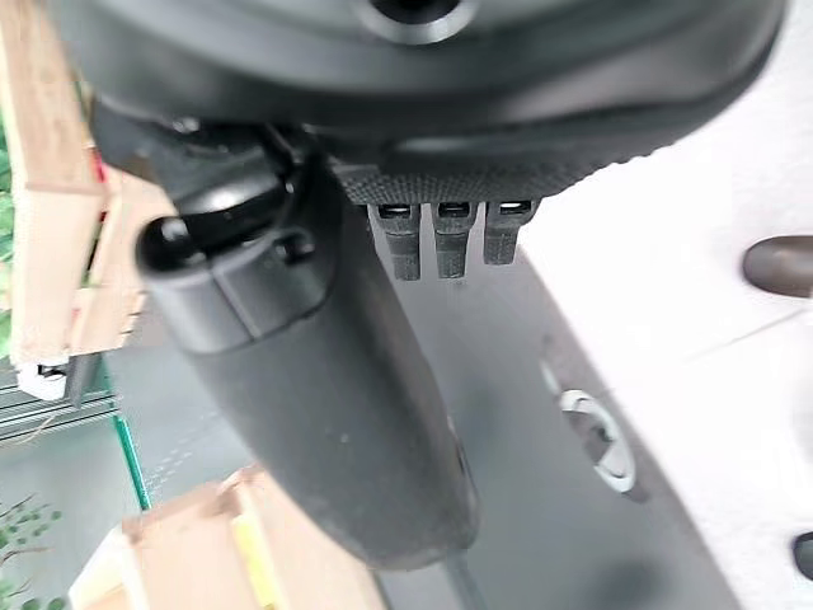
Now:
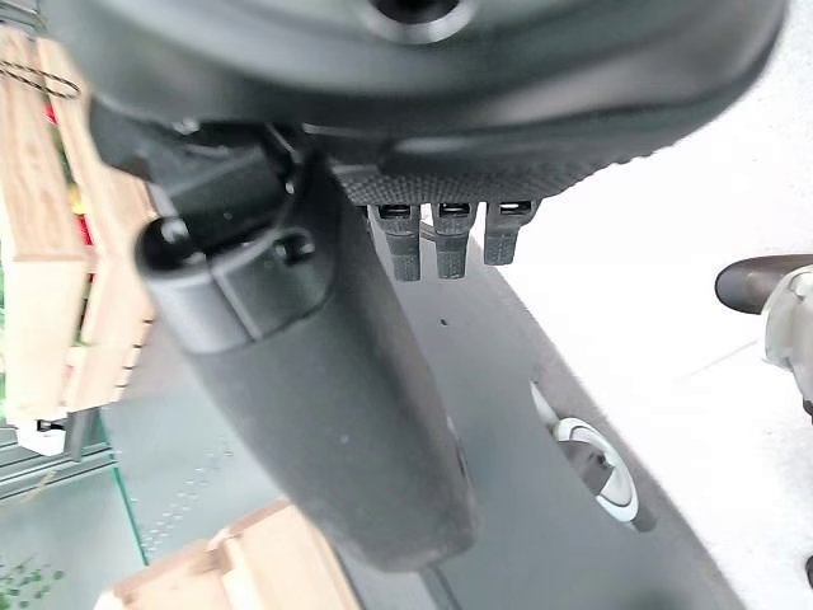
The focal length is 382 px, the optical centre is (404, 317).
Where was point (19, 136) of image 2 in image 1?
[32, 61]
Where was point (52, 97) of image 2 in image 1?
hidden
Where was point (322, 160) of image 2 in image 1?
on the gripper
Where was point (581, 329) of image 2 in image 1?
[594, 304]
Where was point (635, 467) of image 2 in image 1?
[635, 442]
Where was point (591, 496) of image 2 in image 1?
[590, 466]
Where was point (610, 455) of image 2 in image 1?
[611, 429]
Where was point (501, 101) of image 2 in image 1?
on the gripper
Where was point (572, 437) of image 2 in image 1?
[576, 408]
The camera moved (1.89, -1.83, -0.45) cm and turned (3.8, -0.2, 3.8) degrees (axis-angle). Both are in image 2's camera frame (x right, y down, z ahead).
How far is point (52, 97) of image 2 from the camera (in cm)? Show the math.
Match in image 1: hidden, so can't triangulate
Estimated depth ≈ 51.5 cm
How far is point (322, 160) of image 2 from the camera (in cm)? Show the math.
Match in image 1: it moves with the camera, so can't triangulate
Estimated depth ≈ 5.8 cm
